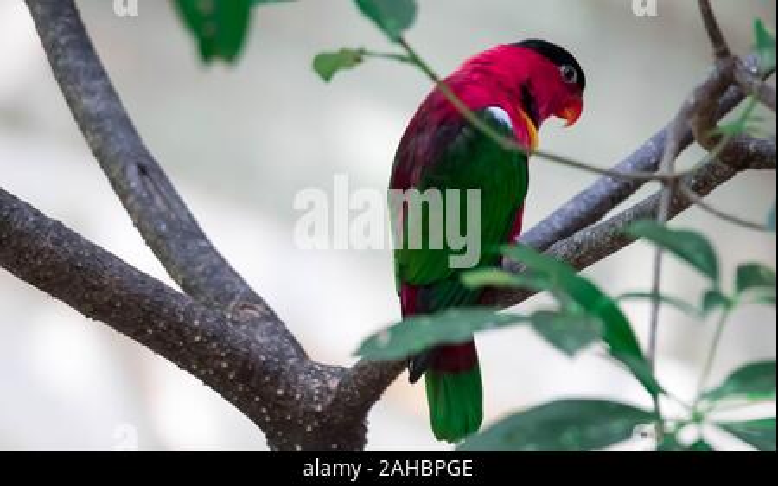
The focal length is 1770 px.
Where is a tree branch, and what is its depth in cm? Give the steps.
Position in the image: (621, 187)
Edge pixels: (531, 246), (770, 73)
Span in the image = sqrt((770 - 531)^2 + (246 - 73)^2) = 295 px
Real span: about 22.5 cm
Depth = focal length * real span / span in the image = 1770 * 22.5 / 295 = 135.0 cm
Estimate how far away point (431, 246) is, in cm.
130.9
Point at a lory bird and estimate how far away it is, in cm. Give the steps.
Position in the image: (502, 196)
Edge pixels: (436, 434), (512, 44)
Span in the image = sqrt((512 - 436)^2 + (434 - 44)^2) = 397 px
Real span: about 30.4 cm
Depth = focal length * real span / span in the image = 1770 * 30.4 / 397 = 135.5 cm
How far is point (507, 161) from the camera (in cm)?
135.0
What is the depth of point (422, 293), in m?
1.31
